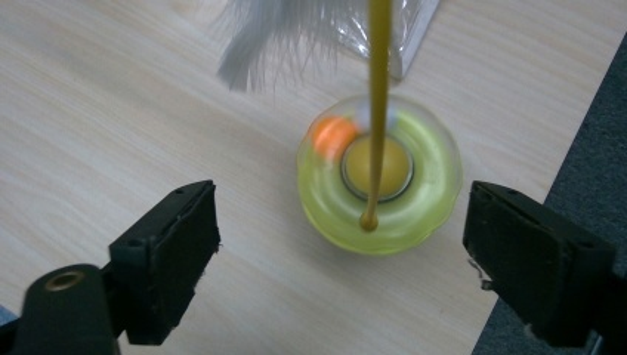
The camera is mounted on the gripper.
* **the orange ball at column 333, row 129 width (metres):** 0.022
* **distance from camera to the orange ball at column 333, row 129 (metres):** 0.172
